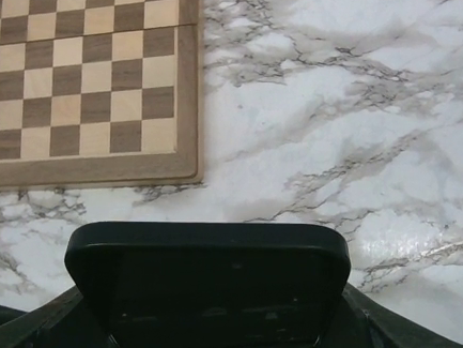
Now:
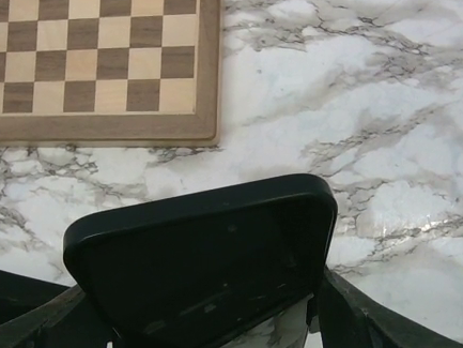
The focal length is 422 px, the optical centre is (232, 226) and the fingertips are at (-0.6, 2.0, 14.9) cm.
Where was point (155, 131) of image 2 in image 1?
[138, 171]
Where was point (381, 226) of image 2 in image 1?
[369, 257]
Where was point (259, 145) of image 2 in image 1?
[243, 179]
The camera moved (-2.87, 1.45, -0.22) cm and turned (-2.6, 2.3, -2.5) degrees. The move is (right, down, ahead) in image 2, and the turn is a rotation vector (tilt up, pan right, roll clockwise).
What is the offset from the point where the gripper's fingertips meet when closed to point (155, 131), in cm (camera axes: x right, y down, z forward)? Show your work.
In image 1: (138, 171)
Lens distortion: small
Without the rotation = (138, 171) rotated by (2.6, -2.3, 2.5) degrees = (122, 146)
Disparity in x = 122 − 155 = -33 px
Pixels from centre = 122 − 232 = -110 px
Depth = (focal length × move right − pixels from centre × move ahead) ÷ disparity = (422 × (-2.87) − (-110) × (-0.22)) ÷ (-33) = (-1211.14 − 24.2) ÷ (-33) = -1235.34 ÷ (-33) = 37.4 cm
Right of the camera = (x − centre x) × depth ÷ focal length = (155 − 232) × 37.4 ÷ 422 = -6.8 cm
Down from the camera = (y − centre y) × depth ÷ focal length = (131 − 226) × 37.4 ÷ 422 = -8.4 cm
From the fingertips = (right, down, depth) − fingertips = (-6.8, -8.4, 37.4) − (-0.6, 2.0, 14.9) = (-6.2, -10.4, 22.5) cm
If I closed now, would that point be between the fingertips? no
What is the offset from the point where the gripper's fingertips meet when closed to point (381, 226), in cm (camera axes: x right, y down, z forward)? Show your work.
In image 1: (369, 257)
Lens distortion: small
Without the rotation = (369, 257) rotated by (2.6, -2.3, 2.5) degrees = (349, 243)
Disparity in x = 349 − 381 = -32 px
Pixels from centre = 349 − 232 = 117 px
Depth = (focal length × move right − pixels from centre × move ahead) ÷ disparity = (422 × (-2.87) − 117 × (-0.22)) ÷ (-32) = (-1211.14 − (-25.74)) ÷ (-32) = -1185.4 ÷ (-32) = 37.0 cm
Right of the camera = (x − centre x) × depth ÷ focal length = (381 − 232) × 37.0 ÷ 422 = 13.1 cm
Down from the camera = (y − centre y) × depth ÷ focal length = (226 − 226) × 37.0 ÷ 422 = 0.0 cm
From the fingertips = (right, down, depth) − fingertips = (13.1, 0.0, 37.0) − (-0.6, 2.0, 14.9) = (13.7, -2.0, 22.1) cm
If I closed now, would that point be between the fingertips? no
